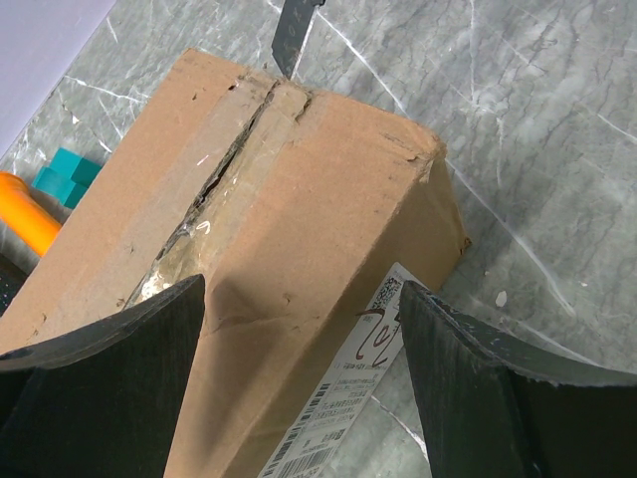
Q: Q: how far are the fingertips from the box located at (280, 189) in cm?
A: 4.0 cm
